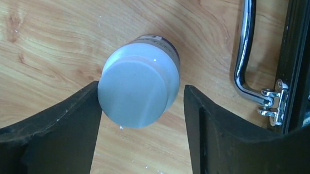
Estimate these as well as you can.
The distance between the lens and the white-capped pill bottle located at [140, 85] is thirteen centimetres.
